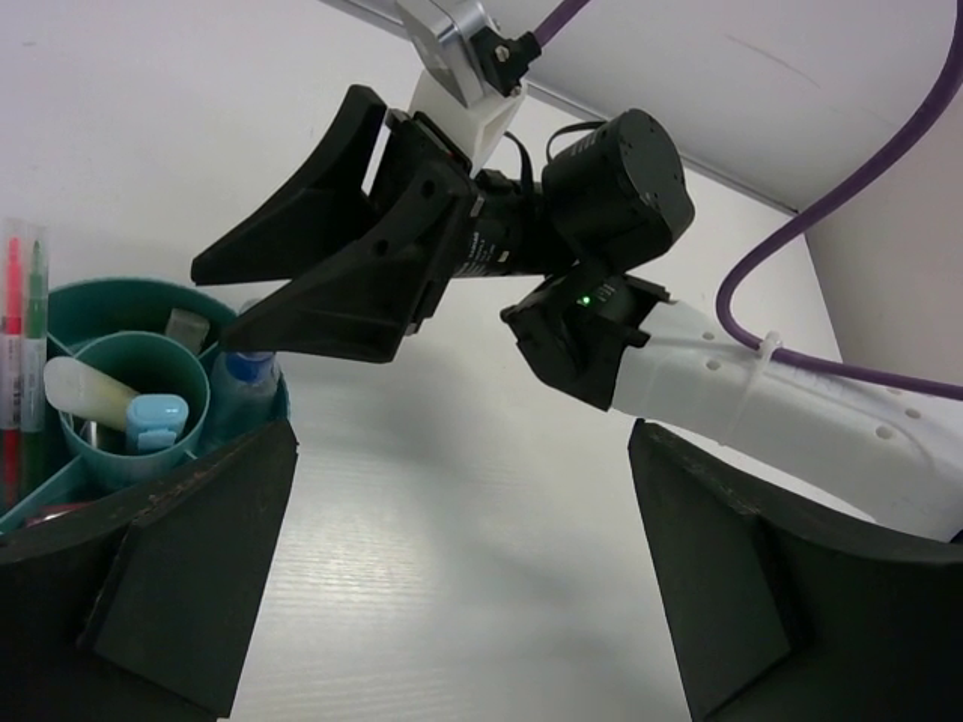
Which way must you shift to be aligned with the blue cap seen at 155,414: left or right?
Left
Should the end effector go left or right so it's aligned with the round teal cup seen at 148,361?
Left
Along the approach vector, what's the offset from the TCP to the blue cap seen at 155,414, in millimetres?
69 mm
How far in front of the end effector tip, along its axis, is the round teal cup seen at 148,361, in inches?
4.3 in
